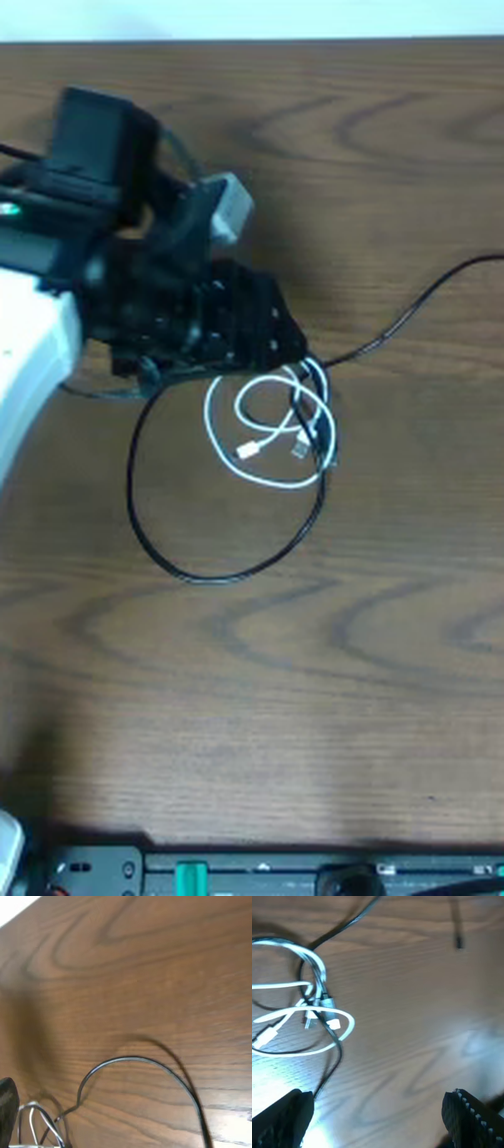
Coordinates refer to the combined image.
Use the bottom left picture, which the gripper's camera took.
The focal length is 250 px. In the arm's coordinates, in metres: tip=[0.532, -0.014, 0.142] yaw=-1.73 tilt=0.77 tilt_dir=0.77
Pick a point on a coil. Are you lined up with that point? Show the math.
Coil: at (38, 1117)
Spot straight below the gripper: (241, 1050)
Gap right in the image: about -0.338 m
Gap up in the image: about -0.153 m
Image right, in the arm's axes = (cos(yaw), sin(yaw)) = (cos(-1.73), sin(-1.73)) = (-0.159, -0.987)
Image up, in the arm's axes = (-sin(yaw), cos(yaw)) = (0.987, -0.159)
Move = gap right * image right + gap up * image up = -0.338 * (-0.159, -0.987) + (-0.153) * (0.987, -0.159) = (-0.097, 0.358) m
New position = tip + move = (0.532, -0.014) + (-0.097, 0.358) = (0.435, 0.344) m
Length of the move = sqrt((-0.097)^2 + 0.358^2) = 0.371 m
Lined up (within 0.02 m)? 0.371 >= 0.02, so no
